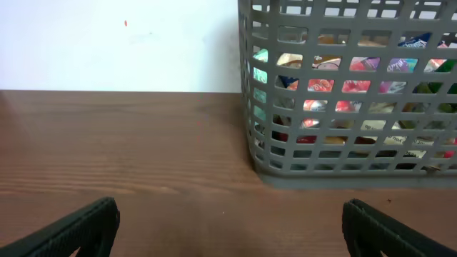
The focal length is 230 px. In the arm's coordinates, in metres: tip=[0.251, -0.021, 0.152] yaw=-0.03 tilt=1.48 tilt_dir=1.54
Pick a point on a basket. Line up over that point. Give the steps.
Basket: at (338, 136)
Going straight down, the gripper lands: below the image
Offset right in the image ≈ 0.131 m
Offset up in the image ≈ 0.165 m
Image right, in the arm's axes = (cos(yaw), sin(yaw)) = (cos(-0.03), sin(-0.03)) = (1.000, -0.030)
Image up, in the arm's axes = (-sin(yaw), cos(yaw)) = (0.030, 1.000)
Move = offset right × image right + offset up × image up = 0.131 × (1.000, -0.030) + 0.165 × (0.030, 1.000) = (0.136, 0.161) m
Target = tip + move = (0.251, -0.021) + (0.136, 0.161) = (0.387, 0.140) m
Distance to move = √(0.136² + 0.161²) = 0.211 m
Lined up before moving (within 0.02 m)? 0.211 ≥ 0.02, so no
